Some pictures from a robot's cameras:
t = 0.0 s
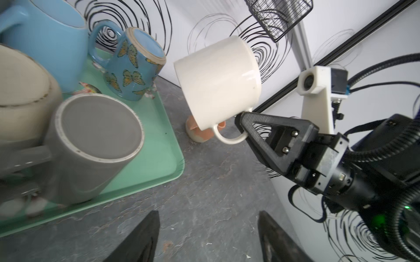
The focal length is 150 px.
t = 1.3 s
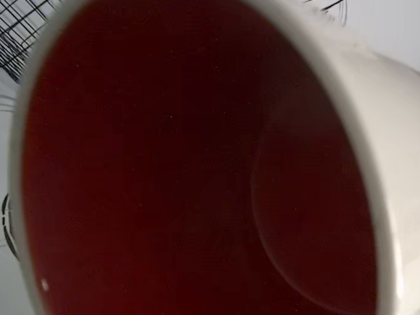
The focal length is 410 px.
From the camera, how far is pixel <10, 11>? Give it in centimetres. 50
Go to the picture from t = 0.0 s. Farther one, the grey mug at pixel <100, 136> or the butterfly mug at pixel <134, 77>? butterfly mug
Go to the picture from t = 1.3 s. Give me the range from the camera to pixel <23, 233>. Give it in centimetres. 9
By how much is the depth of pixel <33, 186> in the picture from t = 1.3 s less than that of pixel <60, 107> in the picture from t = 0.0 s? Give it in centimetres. 3
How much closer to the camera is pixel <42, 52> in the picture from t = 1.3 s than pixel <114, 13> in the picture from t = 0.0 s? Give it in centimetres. 29
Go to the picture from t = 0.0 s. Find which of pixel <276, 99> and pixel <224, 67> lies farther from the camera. pixel <276, 99>
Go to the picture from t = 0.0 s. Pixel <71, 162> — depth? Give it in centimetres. 12
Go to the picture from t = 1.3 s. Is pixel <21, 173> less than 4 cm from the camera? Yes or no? No
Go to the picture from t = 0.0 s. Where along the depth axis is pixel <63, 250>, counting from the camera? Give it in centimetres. 16
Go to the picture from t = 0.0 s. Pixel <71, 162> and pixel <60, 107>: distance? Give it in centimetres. 4
